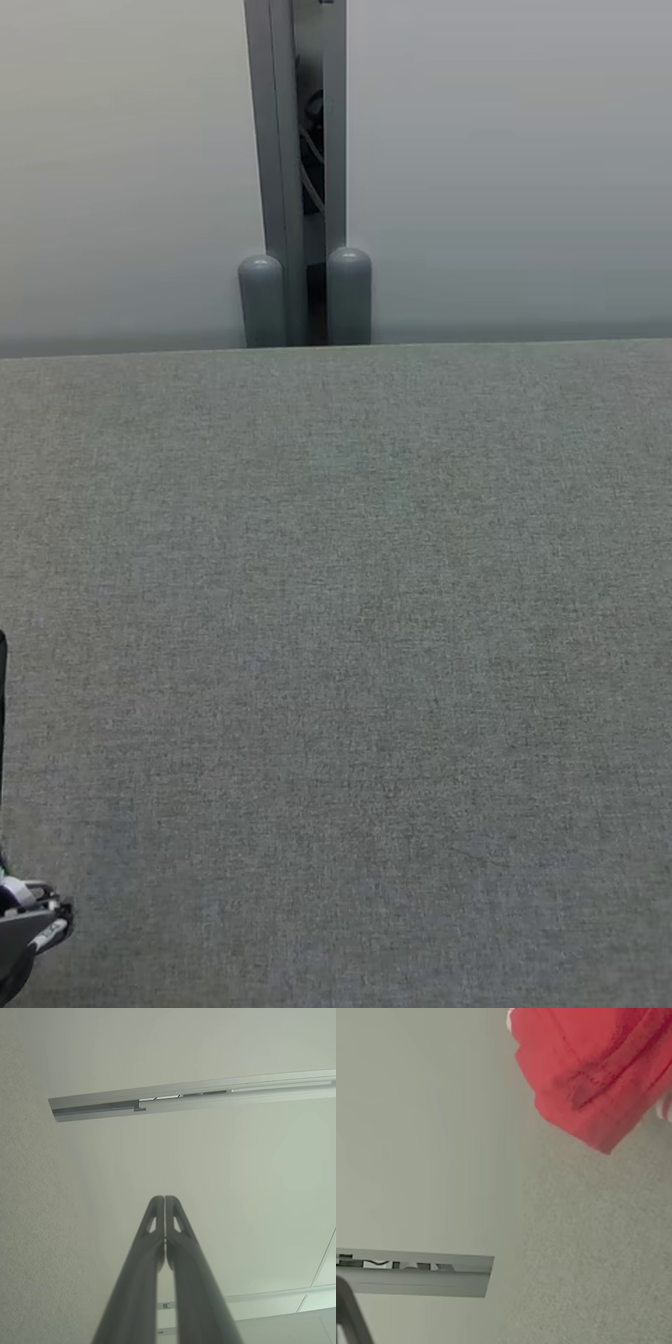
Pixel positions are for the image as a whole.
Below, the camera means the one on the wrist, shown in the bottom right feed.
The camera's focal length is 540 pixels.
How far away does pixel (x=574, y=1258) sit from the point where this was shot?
Roughly 342 mm
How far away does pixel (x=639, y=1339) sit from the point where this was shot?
Roughly 265 mm
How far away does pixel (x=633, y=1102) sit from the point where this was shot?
Roughly 247 mm
